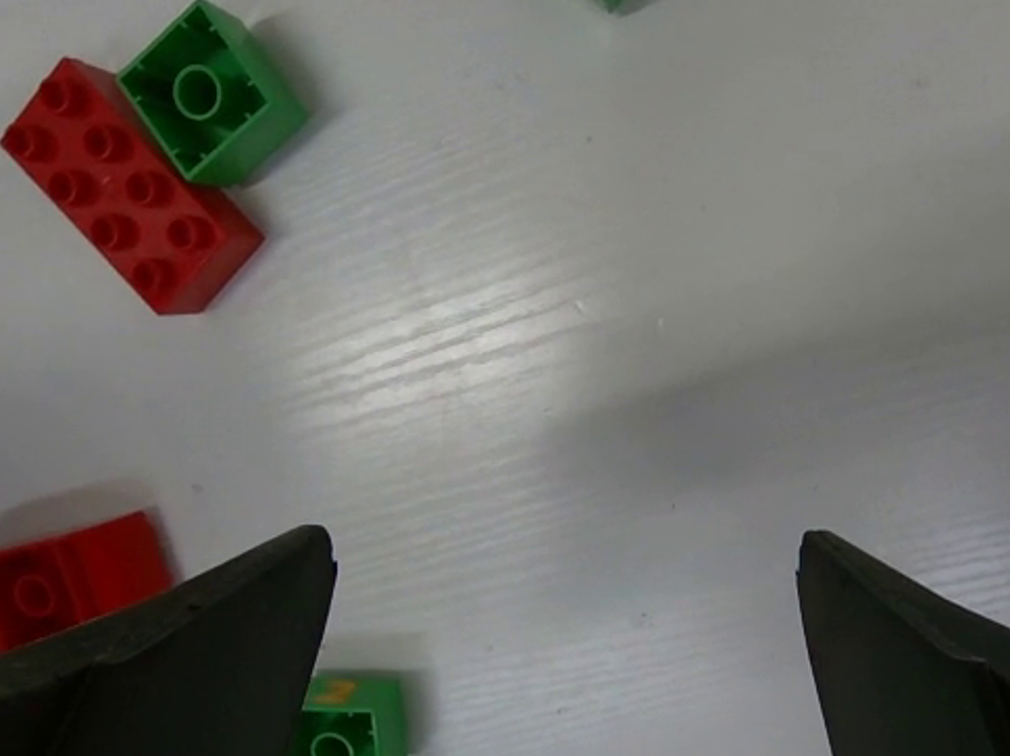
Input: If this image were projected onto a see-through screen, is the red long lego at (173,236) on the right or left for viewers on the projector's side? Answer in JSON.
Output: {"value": "left"}
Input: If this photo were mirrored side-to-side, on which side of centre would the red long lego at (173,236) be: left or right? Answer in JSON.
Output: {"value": "right"}
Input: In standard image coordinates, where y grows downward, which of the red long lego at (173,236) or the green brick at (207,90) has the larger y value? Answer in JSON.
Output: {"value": "the red long lego"}
